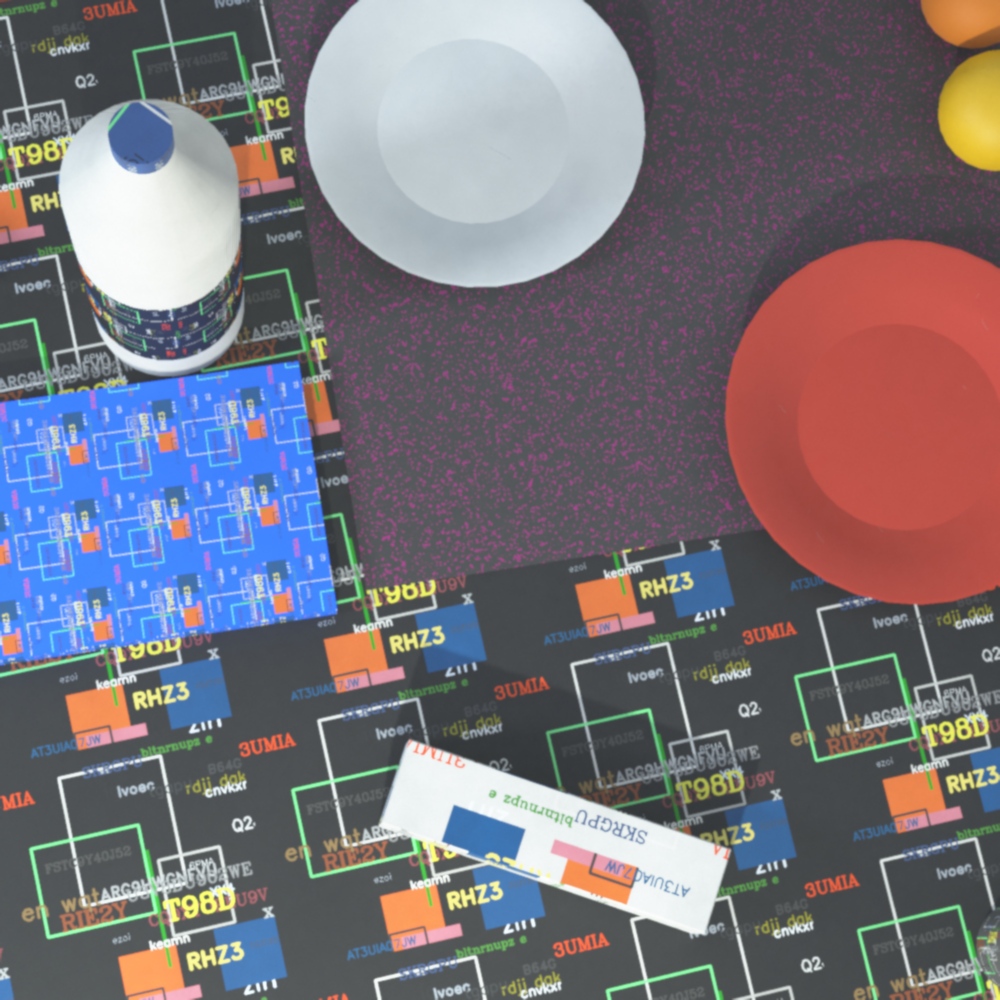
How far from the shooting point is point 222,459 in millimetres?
1398

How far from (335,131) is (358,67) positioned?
0.043 m

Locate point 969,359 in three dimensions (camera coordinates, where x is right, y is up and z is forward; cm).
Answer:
(28.3, 8.5, 146.0)

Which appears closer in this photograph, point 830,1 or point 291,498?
point 291,498

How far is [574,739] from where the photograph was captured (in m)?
1.403

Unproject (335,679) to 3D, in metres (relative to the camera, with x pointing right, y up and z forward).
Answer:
(-0.095, -0.103, 1.396)

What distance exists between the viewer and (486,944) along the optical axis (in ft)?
4.521

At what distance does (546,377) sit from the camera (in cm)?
143.8

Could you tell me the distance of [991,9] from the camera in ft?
4.741

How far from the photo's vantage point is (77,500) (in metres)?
1.386

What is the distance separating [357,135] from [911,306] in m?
0.348

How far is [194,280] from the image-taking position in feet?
4.041

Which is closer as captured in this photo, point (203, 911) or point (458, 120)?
point (203, 911)

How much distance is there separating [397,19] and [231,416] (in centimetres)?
26.3

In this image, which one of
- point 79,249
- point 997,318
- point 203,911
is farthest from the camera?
point 997,318

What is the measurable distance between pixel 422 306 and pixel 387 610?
183 mm

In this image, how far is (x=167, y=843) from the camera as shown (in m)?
1.372

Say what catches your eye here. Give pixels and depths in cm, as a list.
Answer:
- bottle (157, 234): 117.2 cm
- box (555, 837): 135.2 cm
